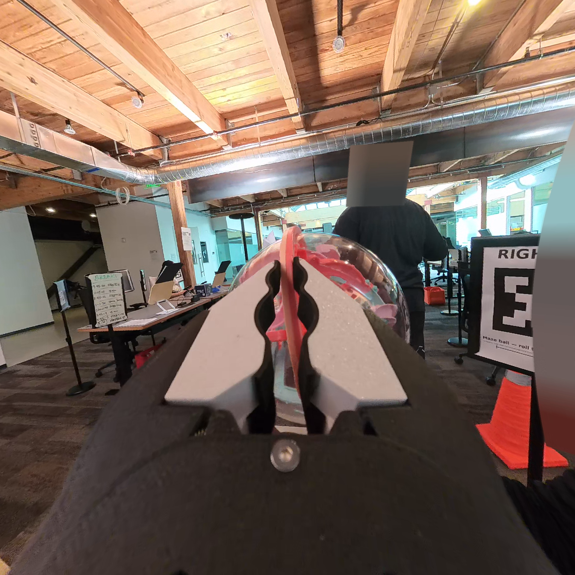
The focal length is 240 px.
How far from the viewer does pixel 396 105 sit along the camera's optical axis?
139.59 inches

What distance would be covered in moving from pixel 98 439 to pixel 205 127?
4.18 m

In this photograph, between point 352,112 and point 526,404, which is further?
point 352,112

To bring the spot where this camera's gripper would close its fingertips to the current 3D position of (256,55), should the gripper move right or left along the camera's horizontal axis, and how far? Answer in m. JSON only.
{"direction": "left", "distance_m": 0.349}

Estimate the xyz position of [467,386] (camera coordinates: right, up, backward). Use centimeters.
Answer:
(148.1, -81.1, -198.3)

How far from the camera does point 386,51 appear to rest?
2.88 metres

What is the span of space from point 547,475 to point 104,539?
2.00m

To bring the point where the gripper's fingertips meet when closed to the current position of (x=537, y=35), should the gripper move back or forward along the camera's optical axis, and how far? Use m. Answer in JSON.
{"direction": "forward", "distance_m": 2.249}

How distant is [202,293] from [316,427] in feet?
11.92

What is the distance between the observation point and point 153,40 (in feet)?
7.93

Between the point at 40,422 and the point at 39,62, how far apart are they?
3.57m

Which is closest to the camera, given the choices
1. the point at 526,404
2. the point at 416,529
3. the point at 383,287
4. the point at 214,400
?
the point at 416,529

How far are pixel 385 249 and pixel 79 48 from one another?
3528 millimetres

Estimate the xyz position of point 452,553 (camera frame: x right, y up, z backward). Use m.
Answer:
(0.026, -0.042, -0.038)

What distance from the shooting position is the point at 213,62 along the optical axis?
2.76 meters

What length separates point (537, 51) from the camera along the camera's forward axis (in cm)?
281.5

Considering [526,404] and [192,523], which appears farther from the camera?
[526,404]

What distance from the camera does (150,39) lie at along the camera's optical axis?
236.6 cm

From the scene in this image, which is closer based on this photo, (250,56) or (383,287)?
(383,287)

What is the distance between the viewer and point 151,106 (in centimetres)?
339.0

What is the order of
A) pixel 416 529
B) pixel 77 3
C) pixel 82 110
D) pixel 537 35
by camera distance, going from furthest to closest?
pixel 82 110 > pixel 537 35 > pixel 77 3 > pixel 416 529

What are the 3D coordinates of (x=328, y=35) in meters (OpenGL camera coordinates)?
(0.438, 2.684, -2.566)

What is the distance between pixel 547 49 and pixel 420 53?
1539mm

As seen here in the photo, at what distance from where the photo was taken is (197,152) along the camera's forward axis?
4.28 metres

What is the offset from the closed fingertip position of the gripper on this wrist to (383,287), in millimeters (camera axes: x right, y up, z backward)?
(73, -15, -32)

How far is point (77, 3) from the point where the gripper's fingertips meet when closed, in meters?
2.90

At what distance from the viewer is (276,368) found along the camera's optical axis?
16.3 cm
